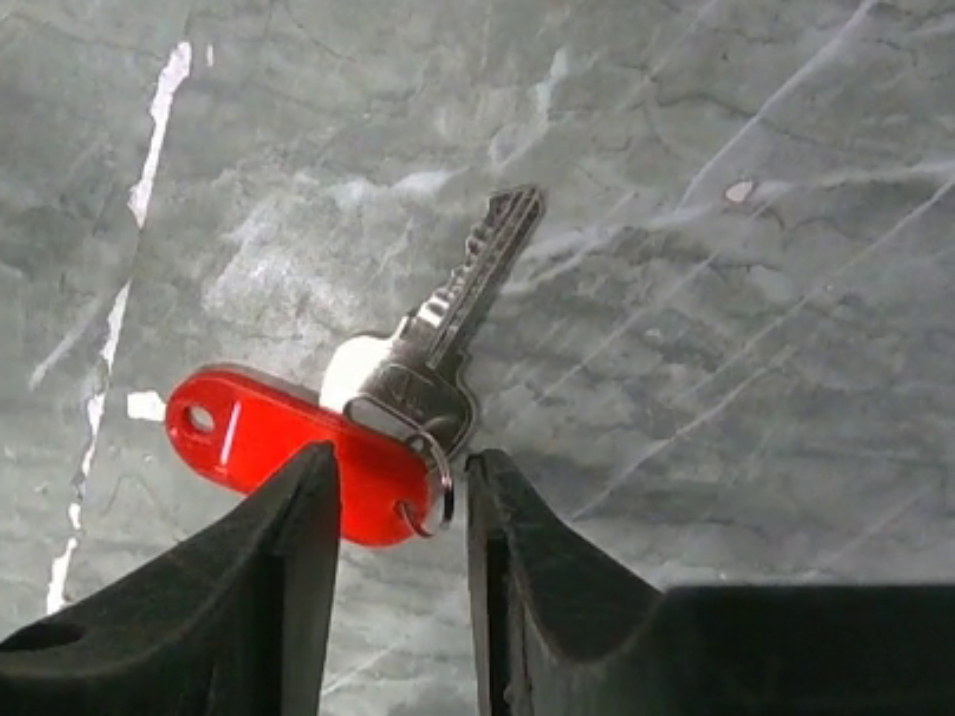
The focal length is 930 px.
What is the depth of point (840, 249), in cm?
13.3
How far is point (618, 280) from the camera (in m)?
0.141
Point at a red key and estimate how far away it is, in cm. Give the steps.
Location: (239, 424)
Edges: (172, 399), (428, 508)
Span in the image = √((428 − 172)² + (508 − 399)²) = 278 px
True span ≈ 4.9 cm
Depth = focal length × true span / span in the image = 930 × 4.9 / 278 = 16.4 cm
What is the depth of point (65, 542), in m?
0.183
